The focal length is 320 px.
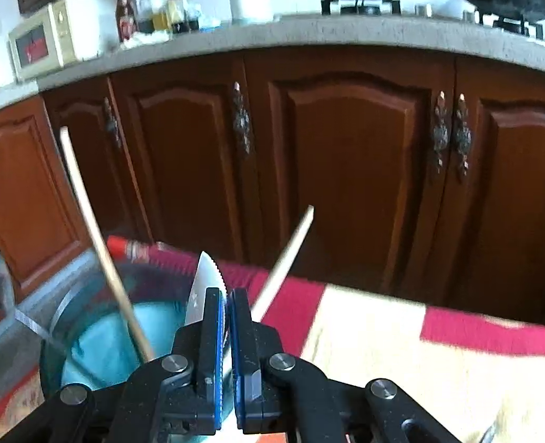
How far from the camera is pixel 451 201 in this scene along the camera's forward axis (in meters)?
0.573

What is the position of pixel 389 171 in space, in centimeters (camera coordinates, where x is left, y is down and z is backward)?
(-22.9, -9.4, -60.0)

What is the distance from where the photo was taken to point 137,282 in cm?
19.6

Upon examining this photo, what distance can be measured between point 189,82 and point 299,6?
23.76 inches

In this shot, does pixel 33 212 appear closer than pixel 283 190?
No

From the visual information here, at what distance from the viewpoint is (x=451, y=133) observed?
509mm

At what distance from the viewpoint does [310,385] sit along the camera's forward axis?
7.2 centimetres

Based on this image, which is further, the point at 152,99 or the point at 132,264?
the point at 152,99

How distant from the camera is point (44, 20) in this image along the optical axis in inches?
33.98

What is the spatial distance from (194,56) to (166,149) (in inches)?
10.39

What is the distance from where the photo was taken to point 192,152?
2.490 ft

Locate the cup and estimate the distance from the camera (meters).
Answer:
(105,348), 0.187 meters

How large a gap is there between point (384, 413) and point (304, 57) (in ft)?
1.926

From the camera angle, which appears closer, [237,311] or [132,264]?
[237,311]

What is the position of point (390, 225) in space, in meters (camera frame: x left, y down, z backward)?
(-0.252, 0.010, -0.660)

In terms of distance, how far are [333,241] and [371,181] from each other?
0.176 meters

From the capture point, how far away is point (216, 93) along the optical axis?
0.647m

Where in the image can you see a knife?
(205, 288)

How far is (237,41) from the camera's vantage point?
54.7cm
